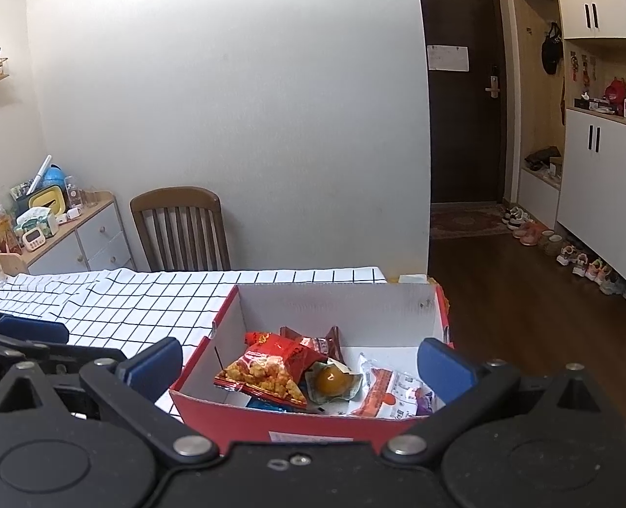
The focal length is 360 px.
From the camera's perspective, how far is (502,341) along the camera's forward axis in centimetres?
148.7

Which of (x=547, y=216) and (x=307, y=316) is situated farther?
(x=547, y=216)

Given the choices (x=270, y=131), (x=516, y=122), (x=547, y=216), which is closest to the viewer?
(x=270, y=131)

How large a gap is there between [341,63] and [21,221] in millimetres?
1260

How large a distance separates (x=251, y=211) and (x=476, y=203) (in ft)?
7.510

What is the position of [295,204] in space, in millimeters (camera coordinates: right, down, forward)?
(-68, -190, 1381)

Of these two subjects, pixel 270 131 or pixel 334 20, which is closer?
pixel 334 20

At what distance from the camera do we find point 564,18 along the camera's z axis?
1482 millimetres

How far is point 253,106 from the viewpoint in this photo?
3.997 ft

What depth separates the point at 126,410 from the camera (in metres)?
0.060

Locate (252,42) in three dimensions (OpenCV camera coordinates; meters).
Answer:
(-0.209, -0.747, 1.112)

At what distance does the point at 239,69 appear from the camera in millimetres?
1159

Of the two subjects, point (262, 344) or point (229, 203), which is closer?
point (262, 344)

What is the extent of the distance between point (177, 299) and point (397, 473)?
26.97 inches

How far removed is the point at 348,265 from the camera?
4.891 feet

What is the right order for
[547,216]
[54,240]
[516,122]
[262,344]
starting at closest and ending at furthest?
[262,344] < [54,240] < [547,216] < [516,122]

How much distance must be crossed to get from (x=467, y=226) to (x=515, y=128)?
0.950 m

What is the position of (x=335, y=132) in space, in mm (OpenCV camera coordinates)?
(81, -437, 1252)

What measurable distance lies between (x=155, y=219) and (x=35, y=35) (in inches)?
42.70

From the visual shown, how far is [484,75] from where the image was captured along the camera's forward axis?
2.475 meters

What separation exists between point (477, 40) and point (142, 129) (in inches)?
102.25

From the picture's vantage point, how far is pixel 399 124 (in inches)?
48.37

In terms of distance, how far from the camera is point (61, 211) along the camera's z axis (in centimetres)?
118.1
